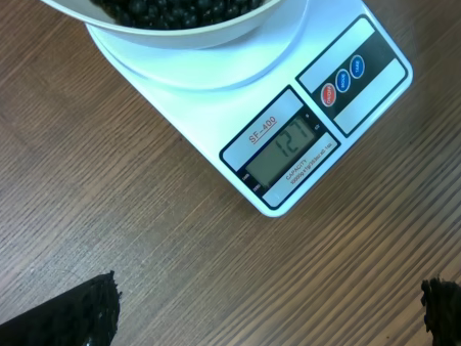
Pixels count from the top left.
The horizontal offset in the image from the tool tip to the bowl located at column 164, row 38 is two inches left.
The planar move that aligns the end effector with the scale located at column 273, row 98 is zero inches left and one inch up.
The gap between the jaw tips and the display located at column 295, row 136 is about six inches.
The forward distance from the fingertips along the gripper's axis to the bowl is three inches.
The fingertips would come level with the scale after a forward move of six inches.
